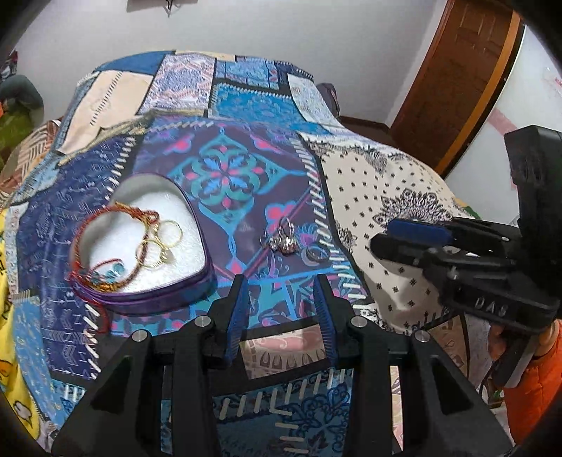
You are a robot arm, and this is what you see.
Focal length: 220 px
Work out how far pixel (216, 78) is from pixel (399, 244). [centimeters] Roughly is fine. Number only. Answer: 59
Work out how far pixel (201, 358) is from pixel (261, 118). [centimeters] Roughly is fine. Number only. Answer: 45
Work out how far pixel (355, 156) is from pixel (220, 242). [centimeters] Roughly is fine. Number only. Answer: 21
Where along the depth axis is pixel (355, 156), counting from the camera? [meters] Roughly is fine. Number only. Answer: 0.27
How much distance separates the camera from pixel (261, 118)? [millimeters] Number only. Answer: 413
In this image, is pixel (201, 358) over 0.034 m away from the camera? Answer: Yes.
